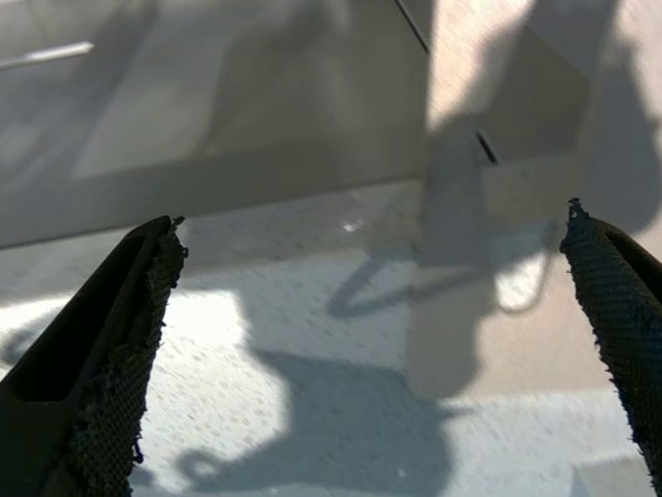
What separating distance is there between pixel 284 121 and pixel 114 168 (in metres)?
0.107

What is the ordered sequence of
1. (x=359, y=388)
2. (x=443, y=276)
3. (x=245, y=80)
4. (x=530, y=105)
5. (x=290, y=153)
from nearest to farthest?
(x=530, y=105)
(x=443, y=276)
(x=359, y=388)
(x=290, y=153)
(x=245, y=80)

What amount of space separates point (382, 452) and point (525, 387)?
0.082 meters

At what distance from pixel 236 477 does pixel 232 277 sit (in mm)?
140

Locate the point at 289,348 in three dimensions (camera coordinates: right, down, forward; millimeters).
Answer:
(-17, 41, 224)

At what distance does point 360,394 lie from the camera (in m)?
0.247

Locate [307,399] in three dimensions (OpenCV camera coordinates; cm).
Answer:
(-1.1, 6.9, 24.6)

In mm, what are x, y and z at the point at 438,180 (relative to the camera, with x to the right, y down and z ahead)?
(35, -22, 179)

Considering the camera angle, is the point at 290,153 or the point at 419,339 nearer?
the point at 419,339

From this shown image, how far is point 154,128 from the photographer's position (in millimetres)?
362

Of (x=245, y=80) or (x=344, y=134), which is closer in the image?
(x=344, y=134)

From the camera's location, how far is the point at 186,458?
0.874ft

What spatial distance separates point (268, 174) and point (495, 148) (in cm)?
14.6

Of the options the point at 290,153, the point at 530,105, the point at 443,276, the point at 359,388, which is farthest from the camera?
the point at 290,153

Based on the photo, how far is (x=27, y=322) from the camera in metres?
0.205

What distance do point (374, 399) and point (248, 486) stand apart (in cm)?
9.6

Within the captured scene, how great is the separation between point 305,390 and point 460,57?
0.154 m

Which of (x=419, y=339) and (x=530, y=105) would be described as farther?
(x=419, y=339)

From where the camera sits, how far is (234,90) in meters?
0.392

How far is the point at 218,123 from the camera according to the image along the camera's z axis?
35.2 centimetres

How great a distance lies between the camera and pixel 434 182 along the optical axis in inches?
7.09

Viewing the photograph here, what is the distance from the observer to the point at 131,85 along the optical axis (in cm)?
43.5

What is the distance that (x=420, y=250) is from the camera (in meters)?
0.197
